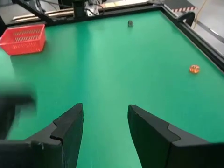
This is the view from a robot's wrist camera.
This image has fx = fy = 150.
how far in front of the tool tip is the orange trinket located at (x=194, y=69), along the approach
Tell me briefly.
0.314 meters or so.
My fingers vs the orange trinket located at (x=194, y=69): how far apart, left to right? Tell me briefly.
0.275 meters to the right, more or less.
